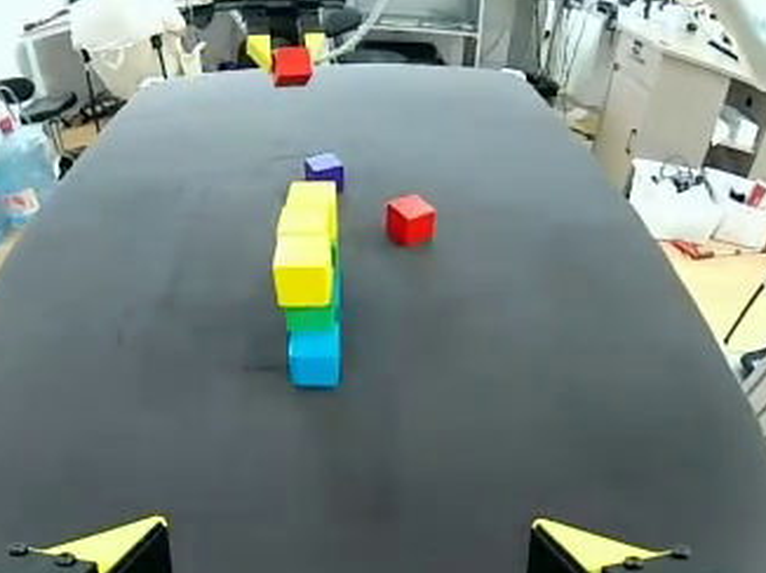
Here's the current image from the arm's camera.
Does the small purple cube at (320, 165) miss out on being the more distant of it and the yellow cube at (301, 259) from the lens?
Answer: no
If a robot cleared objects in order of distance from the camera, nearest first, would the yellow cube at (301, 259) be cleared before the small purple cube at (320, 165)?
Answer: yes
